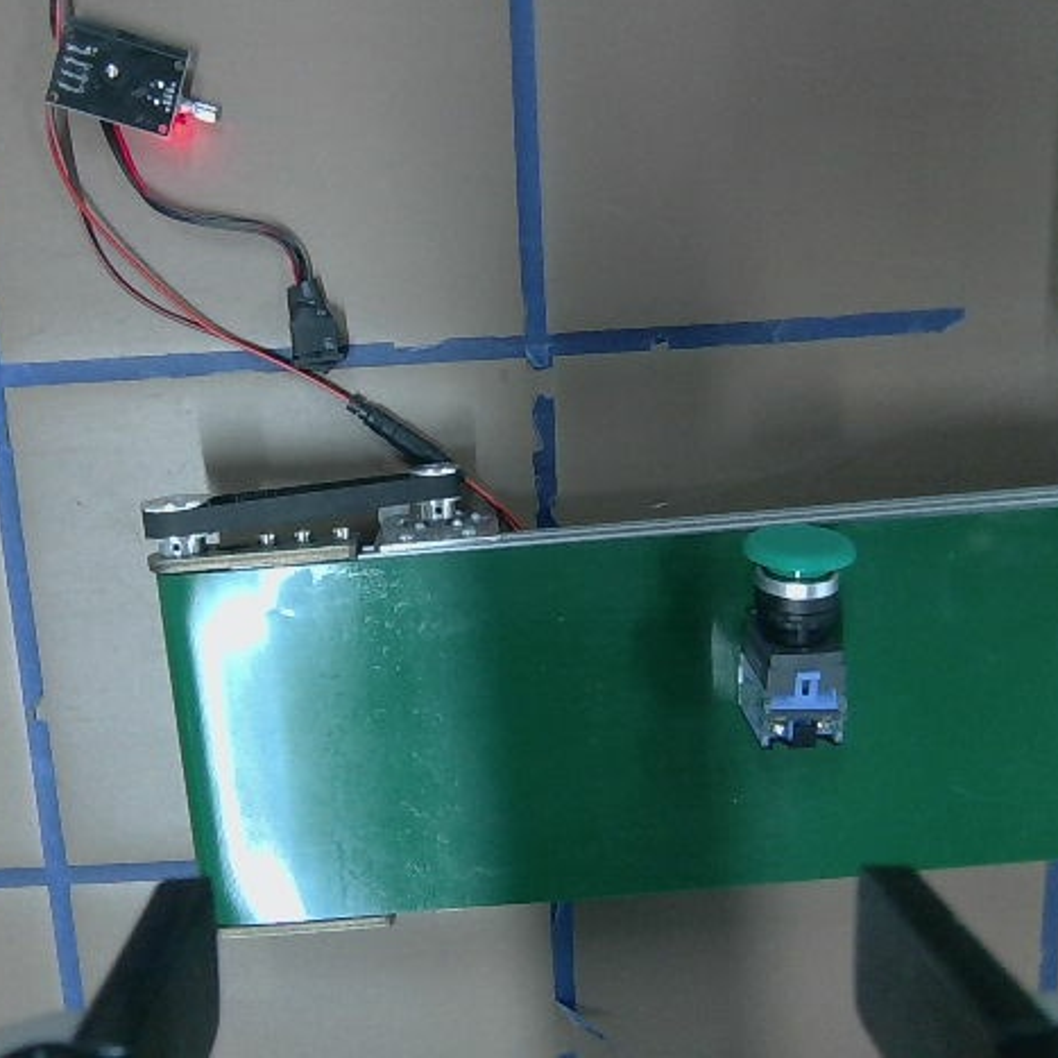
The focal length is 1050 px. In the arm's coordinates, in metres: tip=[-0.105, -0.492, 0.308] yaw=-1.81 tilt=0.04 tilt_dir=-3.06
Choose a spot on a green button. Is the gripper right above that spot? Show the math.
Green button: pixel (789, 549)
Spot straight below the gripper: (474, 571)
Gap right in the picture ~ 0.114 m
Gap up in the picture ~ 0.009 m
Picture right, in the arm's axes = (cos(yaw), sin(yaw)) = (cos(-1.81), sin(-1.81)) = (-0.237, -0.972)
Picture up, in the arm's axes = (-sin(yaw), cos(yaw)) = (0.972, -0.237)
Move = gap right * picture right + gap up * picture up = 0.114 * (-0.237, -0.972) + 0.009 * (0.972, -0.237) = (-0.018, -0.113) m
Target = tip + move = (-0.105, -0.492) + (-0.018, -0.113) = (-0.123, -0.605) m
Distance to move = sqrt((-0.018)**2 + (-0.113)**2) = 0.114 m
Lined up (within 0.02 m)? 0.114 >= 0.02, so no
